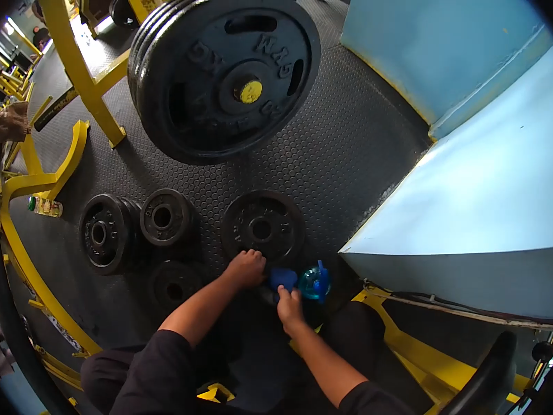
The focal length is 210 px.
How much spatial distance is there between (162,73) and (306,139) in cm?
55.9

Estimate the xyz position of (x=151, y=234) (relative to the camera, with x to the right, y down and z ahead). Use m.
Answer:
(-0.330, 0.071, 0.494)

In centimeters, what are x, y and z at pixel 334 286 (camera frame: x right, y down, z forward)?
(18.2, 24.6, 61.6)

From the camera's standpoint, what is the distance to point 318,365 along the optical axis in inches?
13.18

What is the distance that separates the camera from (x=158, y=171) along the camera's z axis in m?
0.664

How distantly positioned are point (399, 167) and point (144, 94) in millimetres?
796

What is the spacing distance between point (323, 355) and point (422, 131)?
91.0cm

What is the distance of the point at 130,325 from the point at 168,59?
0.883 metres

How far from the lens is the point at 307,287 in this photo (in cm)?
55.4

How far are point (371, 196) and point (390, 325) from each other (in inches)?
17.05

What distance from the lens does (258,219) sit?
0.606 metres

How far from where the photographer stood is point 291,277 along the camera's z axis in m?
0.521

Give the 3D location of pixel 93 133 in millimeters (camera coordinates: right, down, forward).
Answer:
(-872, -360, 686)

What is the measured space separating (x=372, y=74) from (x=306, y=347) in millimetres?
1050

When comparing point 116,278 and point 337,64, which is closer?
point 116,278

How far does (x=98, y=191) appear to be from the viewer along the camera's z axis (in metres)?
0.657

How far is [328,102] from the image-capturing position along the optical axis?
2.384ft

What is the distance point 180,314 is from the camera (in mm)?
296

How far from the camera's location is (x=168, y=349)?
8.42 inches

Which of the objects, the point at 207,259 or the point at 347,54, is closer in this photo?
the point at 207,259

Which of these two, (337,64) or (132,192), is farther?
(337,64)
